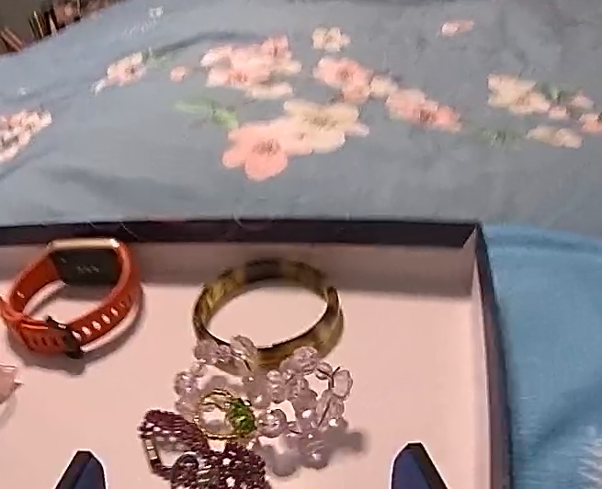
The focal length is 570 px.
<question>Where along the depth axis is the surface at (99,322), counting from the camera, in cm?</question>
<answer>23.2 cm from the camera.</answer>
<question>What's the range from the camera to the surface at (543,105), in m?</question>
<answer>The camera is 0.678 m from the surface at (543,105).</answer>
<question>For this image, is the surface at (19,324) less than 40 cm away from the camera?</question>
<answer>Yes.</answer>
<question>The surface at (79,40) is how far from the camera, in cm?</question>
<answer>I'd say 122.5 cm.</answer>
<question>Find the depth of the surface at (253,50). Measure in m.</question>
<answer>It's roughly 0.762 m from the lens.</answer>
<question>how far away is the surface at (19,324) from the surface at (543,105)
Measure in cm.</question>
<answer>66.9 cm</answer>
